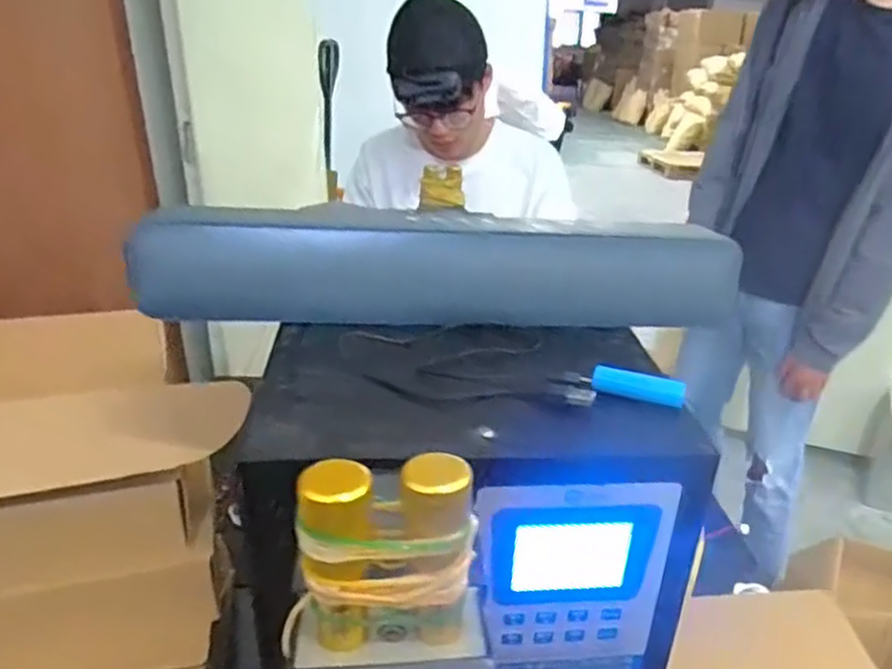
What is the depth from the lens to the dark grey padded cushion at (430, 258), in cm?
47.3
